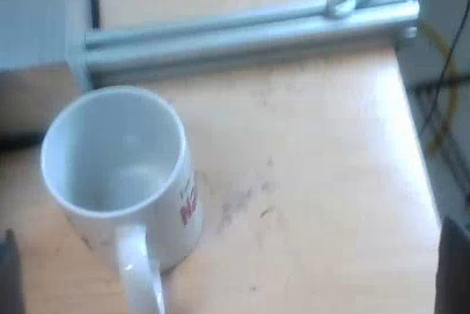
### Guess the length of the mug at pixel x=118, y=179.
Roughly 12.2 centimeters.

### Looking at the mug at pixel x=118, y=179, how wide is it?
Roughly 7.6 centimeters.

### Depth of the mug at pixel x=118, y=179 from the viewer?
Roughly 45.7 centimeters.

